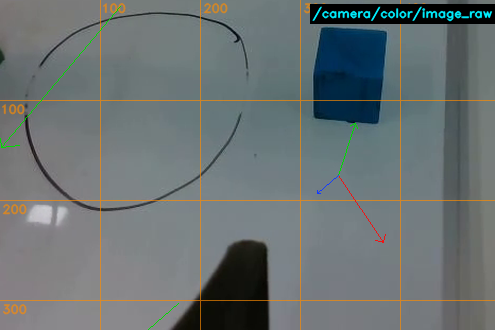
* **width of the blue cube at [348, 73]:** 47 millimetres
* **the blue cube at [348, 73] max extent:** 68 millimetres
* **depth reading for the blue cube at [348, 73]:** 442 millimetres
